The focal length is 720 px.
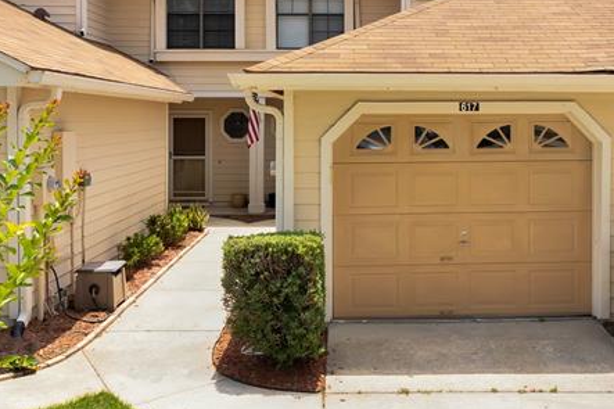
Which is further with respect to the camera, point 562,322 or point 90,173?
point 90,173

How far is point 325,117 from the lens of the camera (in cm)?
826

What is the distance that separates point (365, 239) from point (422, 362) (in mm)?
1742

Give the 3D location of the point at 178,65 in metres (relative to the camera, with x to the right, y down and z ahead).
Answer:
(-2.95, -3.24, 16.86)

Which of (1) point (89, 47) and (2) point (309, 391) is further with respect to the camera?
(1) point (89, 47)

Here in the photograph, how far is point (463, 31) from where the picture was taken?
883 centimetres

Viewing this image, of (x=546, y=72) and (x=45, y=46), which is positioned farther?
(x=45, y=46)

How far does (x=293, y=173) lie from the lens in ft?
27.2

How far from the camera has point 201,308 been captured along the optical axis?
31.4ft

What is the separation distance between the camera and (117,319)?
30.1 feet

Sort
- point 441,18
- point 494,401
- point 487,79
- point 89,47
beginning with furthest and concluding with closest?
point 89,47 > point 441,18 > point 487,79 > point 494,401

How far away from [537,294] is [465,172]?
5.67ft

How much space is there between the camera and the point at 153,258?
485 inches

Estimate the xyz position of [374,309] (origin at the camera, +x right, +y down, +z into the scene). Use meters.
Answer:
(0.83, 1.23, 8.74)

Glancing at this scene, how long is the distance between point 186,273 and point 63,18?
6977 mm

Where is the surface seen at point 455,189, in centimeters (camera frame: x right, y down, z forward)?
(176, -19, 845)

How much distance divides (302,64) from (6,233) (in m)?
5.71

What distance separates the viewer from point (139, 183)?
44.1ft

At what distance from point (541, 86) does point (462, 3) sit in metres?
2.39

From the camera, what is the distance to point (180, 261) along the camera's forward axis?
40.6ft

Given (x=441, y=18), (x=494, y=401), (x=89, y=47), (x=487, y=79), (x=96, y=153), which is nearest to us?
(x=494, y=401)

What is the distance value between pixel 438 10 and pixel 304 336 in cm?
481

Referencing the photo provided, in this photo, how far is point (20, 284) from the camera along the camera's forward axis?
8.23 feet
